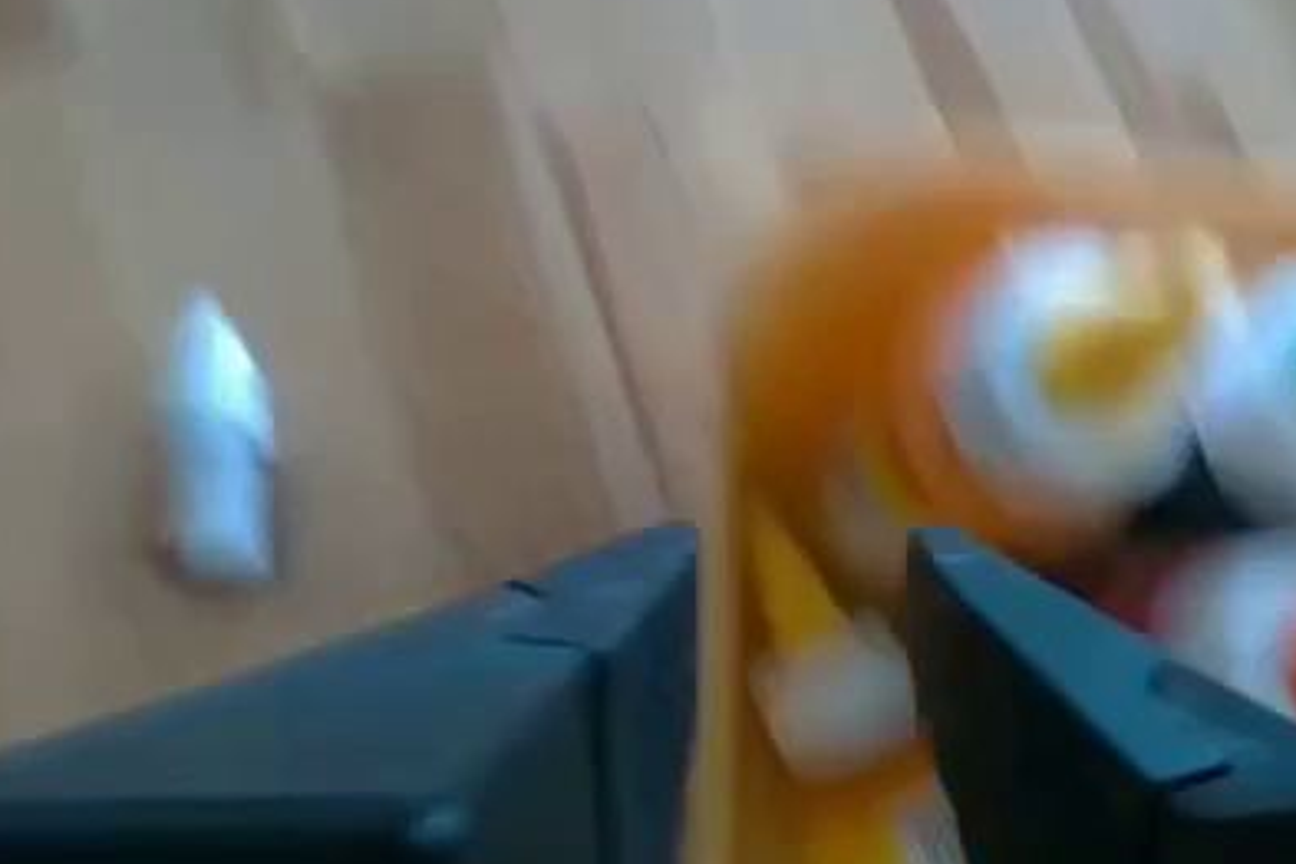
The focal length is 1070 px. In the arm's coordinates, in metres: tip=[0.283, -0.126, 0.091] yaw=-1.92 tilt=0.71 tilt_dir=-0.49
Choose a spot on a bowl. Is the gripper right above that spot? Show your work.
Bowl: pixel (763, 314)
Spot straight below the gripper: (708, 654)
Gap right in the picture: about 0.000 m
Gap up in the picture: about 0.041 m
Picture right, in the arm's axes = (cos(yaw), sin(yaw)) = (cos(-1.92), sin(-1.92)) = (-0.342, -0.940)
Picture up, in the arm's axes = (-sin(yaw), cos(yaw)) = (0.940, -0.342)
Move = gap right * picture right + gap up * picture up = 0.000 * (-0.342, -0.940) + 0.041 * (0.940, -0.342) = (0.039, -0.014) m
Goal = tip + move = (0.283, -0.126) + (0.039, -0.014) = (0.322, -0.140) m
Distance to move = sqrt(0.039^2 + (-0.014)^2) = 0.041 m
Lined up (within 0.02 m)? 0.041 >= 0.02, so no
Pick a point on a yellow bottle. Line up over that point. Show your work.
Yellow bottle: pixel (802, 654)
Spot straight below the gripper: (708, 654)
Gap right in the picture: about 0.011 m
Gap up in the picture: about -0.003 m
Picture right, in the arm's axes = (cos(yaw), sin(yaw)) = (cos(-1.92), sin(-1.92)) = (-0.342, -0.940)
Picture up, in the arm's axes = (-sin(yaw), cos(yaw)) = (0.940, -0.342)
Move = gap right * picture right + gap up * picture up = 0.011 * (-0.342, -0.940) + (-0.003) * (0.940, -0.342) = (-0.007, -0.009) m
Goal = tip + move = (0.283, -0.126) + (-0.007, -0.009) = (0.276, -0.135) m
Distance to move = sqrt((-0.007)^2 + (-0.009)^2) = 0.011 m
Lined up already (within 0.02 m)? 0.011 < 0.02, so yes
